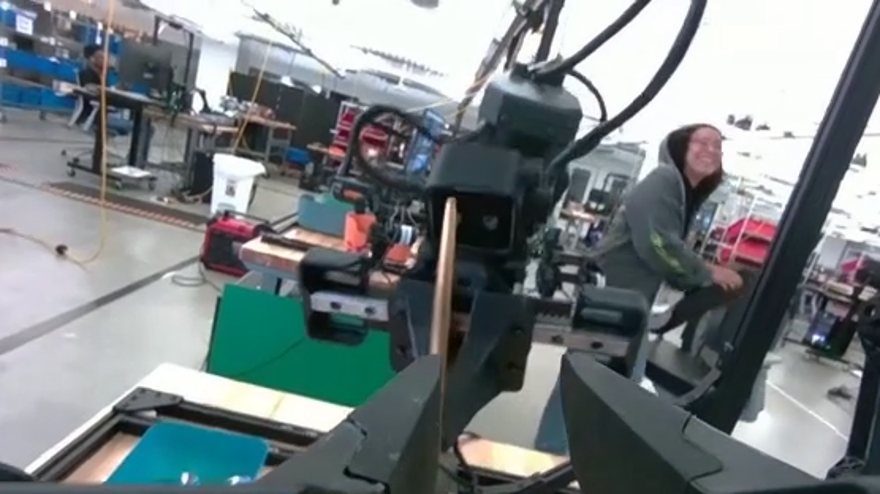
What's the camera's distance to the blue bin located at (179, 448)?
570 millimeters

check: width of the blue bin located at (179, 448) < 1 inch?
nope

